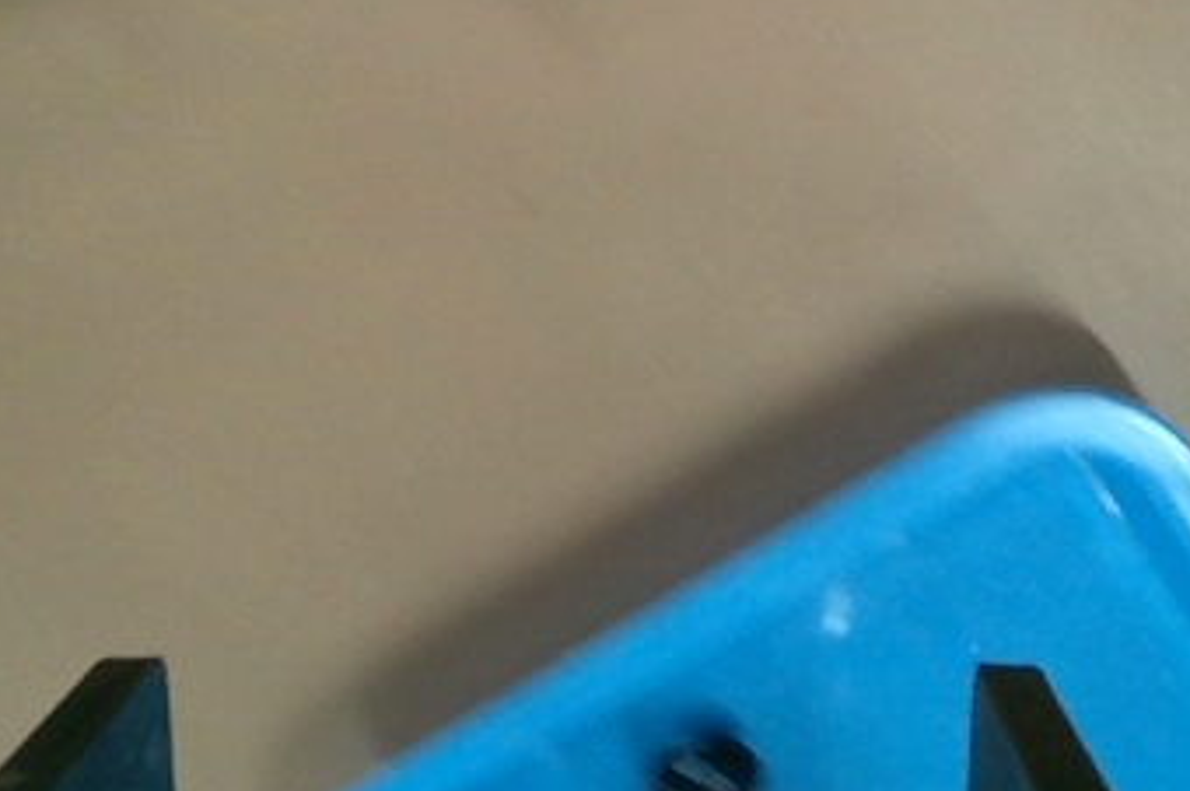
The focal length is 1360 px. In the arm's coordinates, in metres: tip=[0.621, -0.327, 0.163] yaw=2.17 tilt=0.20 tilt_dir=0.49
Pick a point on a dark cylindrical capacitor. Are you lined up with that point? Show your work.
Dark cylindrical capacitor: at (701, 785)
Spot straight below the gripper: (626, 290)
Error right in the image ≈ 0.016 m
Error up in the image ≈ -0.127 m
Image right, in the arm's axes = (cos(yaw), sin(yaw)) = (cos(2.17), sin(2.17)) = (-0.564, 0.826)
Image up, in the arm's axes = (-sin(yaw), cos(yaw)) = (-0.826, -0.564)
Move = error right × image right + error up × image up = 0.016 × (-0.564, 0.826) + (-0.127) × (-0.826, -0.564) = (0.096, 0.085) m
Goal = tip + move = (0.621, -0.327) + (0.096, 0.085) = (0.717, -0.242) m
Length of the move = √(0.096² + 0.085²) = 0.128 m
Lined up (within 0.02 m)? 0.128 ≥ 0.02, so no
